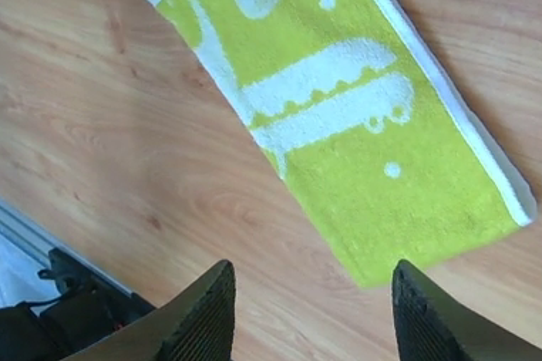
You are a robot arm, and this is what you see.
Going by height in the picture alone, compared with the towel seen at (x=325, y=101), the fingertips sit lower.
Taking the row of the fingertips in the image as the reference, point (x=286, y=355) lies below it.
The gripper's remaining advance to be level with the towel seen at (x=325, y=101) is 164 millimetres.
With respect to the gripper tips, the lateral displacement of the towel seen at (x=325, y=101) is 5 millimetres to the right.
